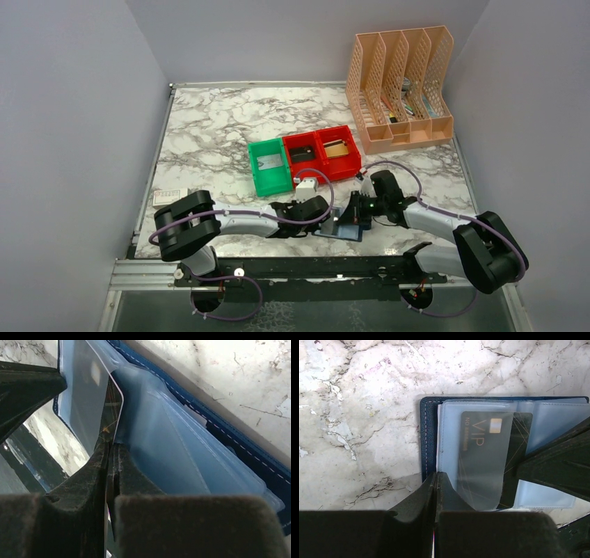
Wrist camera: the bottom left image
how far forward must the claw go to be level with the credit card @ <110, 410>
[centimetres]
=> About 1.1 centimetres.
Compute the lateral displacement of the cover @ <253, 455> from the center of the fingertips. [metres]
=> 0.056 metres right.
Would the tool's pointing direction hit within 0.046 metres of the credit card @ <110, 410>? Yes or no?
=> Yes.
